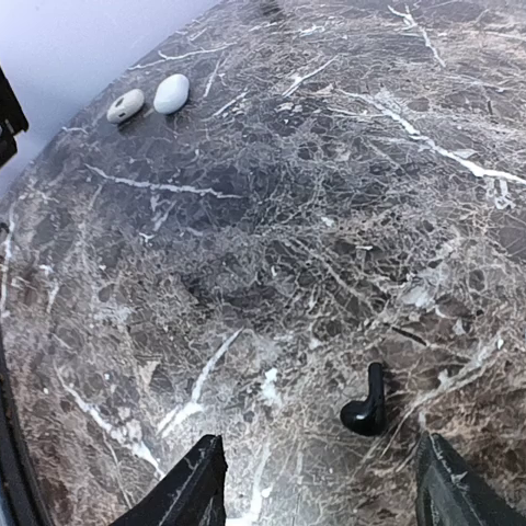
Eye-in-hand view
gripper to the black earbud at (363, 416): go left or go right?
Right, no doubt.
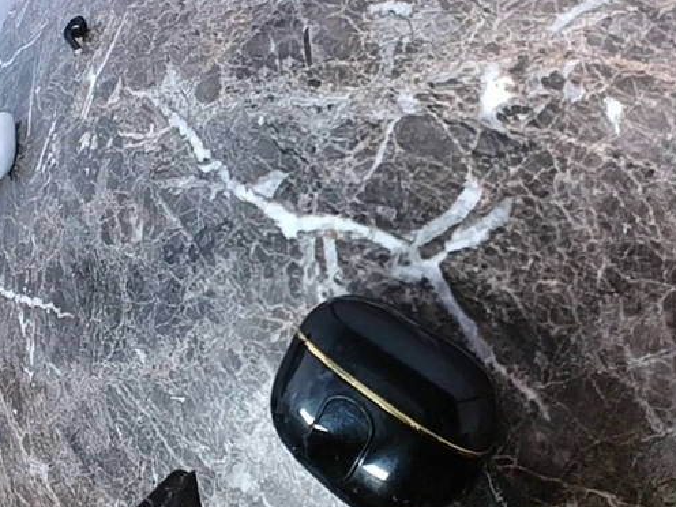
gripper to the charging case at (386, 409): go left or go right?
Right, no doubt.
